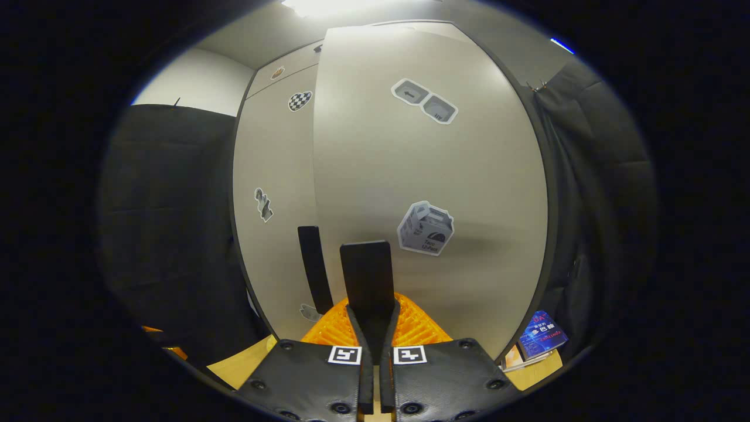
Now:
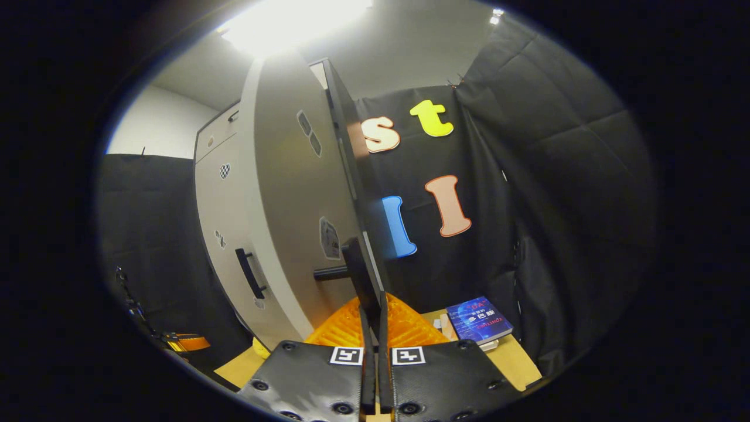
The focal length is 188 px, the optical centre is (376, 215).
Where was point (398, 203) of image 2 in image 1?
hidden
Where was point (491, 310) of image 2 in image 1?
[551, 324]
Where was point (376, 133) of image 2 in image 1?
hidden
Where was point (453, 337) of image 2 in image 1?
[512, 351]
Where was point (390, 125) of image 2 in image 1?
hidden
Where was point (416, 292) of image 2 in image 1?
hidden
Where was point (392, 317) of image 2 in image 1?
on the gripper
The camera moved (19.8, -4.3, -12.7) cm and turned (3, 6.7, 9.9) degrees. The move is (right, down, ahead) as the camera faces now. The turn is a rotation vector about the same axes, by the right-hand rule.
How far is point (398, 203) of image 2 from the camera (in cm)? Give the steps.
Same point in image 1: hidden, so can't triangulate
Depth ≈ 72.5 cm
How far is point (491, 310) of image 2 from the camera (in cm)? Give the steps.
Same point in image 1: (551, 324)
Lens distortion: too large to triangulate
Depth ≈ 45.9 cm
